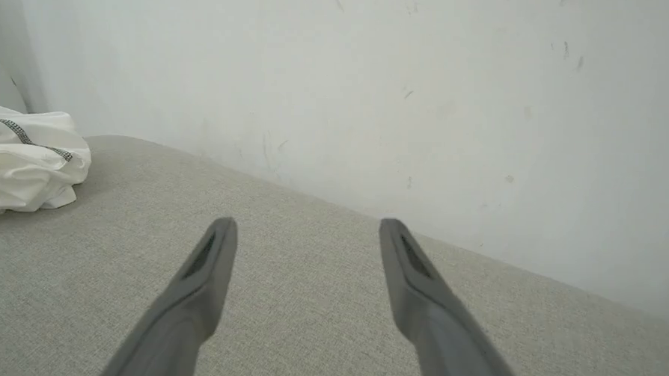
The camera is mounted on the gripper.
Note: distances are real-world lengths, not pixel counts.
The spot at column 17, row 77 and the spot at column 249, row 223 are 107.5 cm apart.
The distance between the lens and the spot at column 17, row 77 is 100.4 cm.
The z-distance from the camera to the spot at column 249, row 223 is 39.6 cm.
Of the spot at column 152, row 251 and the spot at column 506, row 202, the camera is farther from the spot at column 506, row 202.
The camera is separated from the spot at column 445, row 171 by 53.4 cm.
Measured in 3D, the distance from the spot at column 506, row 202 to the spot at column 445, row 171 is 9.0 cm.
